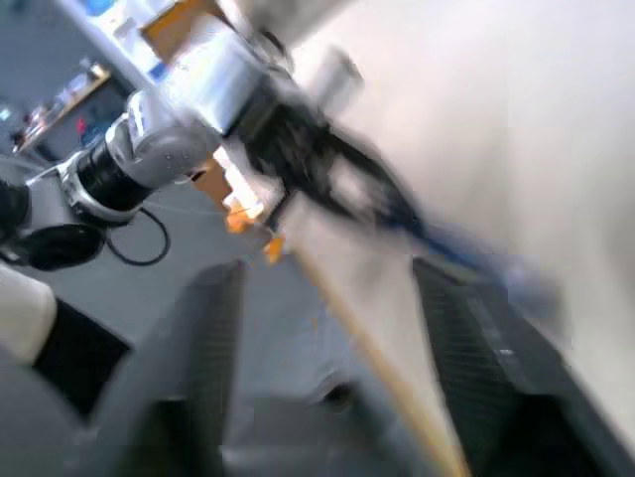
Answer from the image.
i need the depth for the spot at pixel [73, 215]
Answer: The spot at pixel [73, 215] appears at a camera distance of 32.6 centimetres.
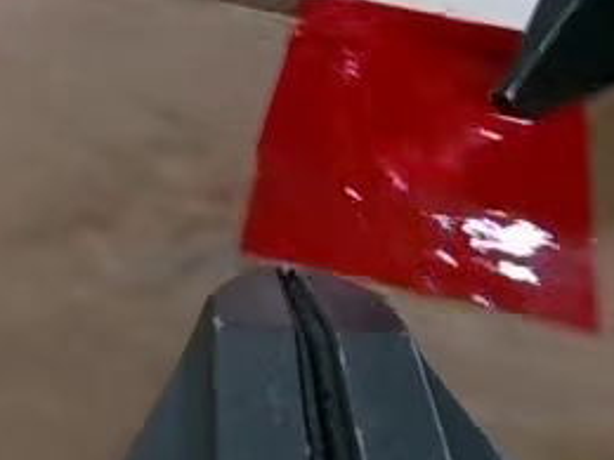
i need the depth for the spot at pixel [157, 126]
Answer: The spot at pixel [157, 126] appears at a camera distance of 12.4 centimetres.
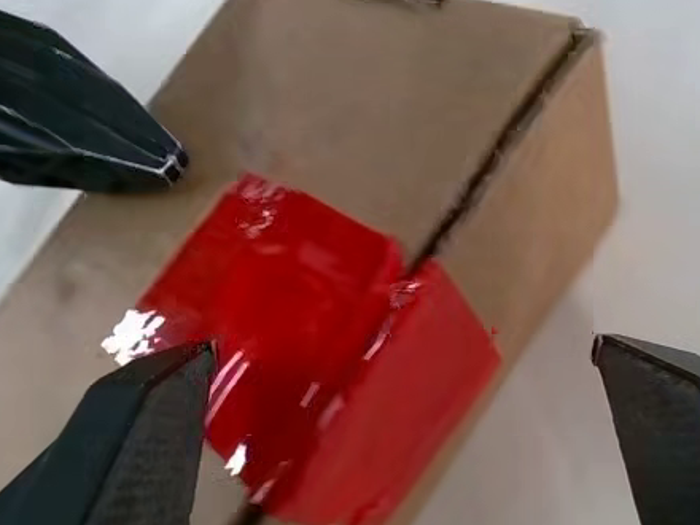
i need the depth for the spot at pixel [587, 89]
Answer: The spot at pixel [587, 89] appears at a camera distance of 11.4 centimetres.
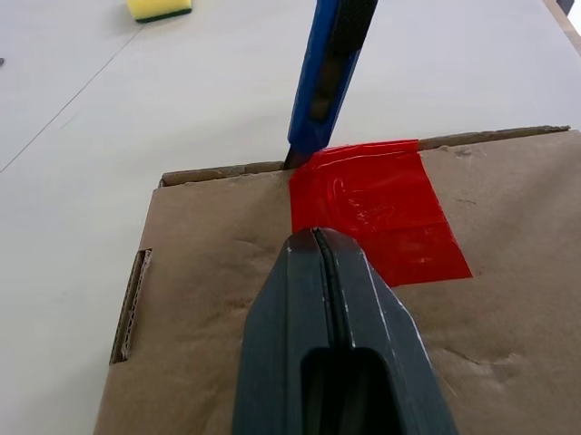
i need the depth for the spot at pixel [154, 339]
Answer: The spot at pixel [154, 339] appears at a camera distance of 9.0 centimetres.
